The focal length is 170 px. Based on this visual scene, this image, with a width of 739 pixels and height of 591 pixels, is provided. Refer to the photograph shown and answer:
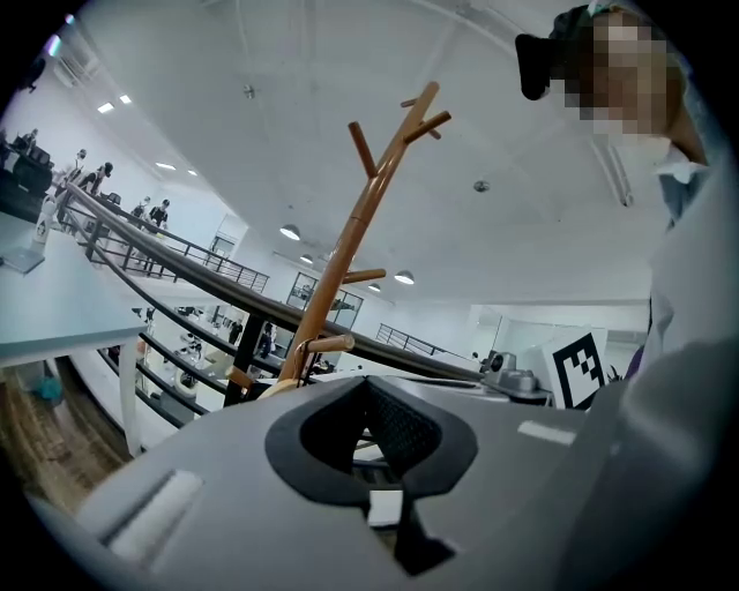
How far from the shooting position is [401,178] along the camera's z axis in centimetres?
261.9

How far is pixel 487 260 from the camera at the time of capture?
3.44 metres

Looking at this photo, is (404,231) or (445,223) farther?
(404,231)

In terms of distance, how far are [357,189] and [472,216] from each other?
2.27 metres

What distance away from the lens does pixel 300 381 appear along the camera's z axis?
231 mm

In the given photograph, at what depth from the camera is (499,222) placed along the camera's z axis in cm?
250.8

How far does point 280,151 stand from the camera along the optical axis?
2.57 m

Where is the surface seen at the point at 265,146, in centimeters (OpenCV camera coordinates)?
(-181.7, -263.0, 229.0)

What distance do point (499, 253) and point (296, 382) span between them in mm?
4183

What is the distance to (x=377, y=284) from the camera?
6.16 meters

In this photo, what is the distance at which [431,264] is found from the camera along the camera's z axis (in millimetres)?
4500

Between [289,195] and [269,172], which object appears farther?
[289,195]

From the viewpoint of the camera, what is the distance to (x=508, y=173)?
1.70m

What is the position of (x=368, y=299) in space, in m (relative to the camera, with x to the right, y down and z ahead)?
(0.068, 0.239, 6.443)

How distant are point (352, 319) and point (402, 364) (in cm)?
576.3

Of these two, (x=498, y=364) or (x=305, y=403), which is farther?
(x=498, y=364)

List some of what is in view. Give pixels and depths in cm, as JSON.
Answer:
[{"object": "coat rack", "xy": [348, 249], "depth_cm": 24.4}]

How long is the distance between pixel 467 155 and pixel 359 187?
6.699ft
